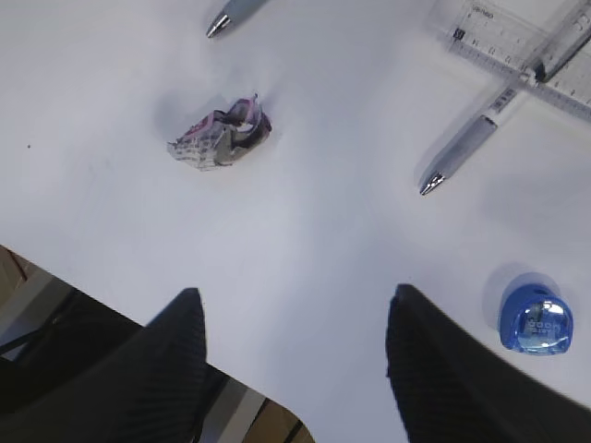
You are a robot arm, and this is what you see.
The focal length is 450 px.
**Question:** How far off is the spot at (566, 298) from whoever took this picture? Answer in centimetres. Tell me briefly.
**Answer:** Approximately 28.1 cm.

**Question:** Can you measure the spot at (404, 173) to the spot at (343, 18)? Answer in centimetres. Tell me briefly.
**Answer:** Just about 9.7 cm.

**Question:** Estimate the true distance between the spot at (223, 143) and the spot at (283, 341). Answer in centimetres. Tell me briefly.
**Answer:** Best guess: 13.9 cm.

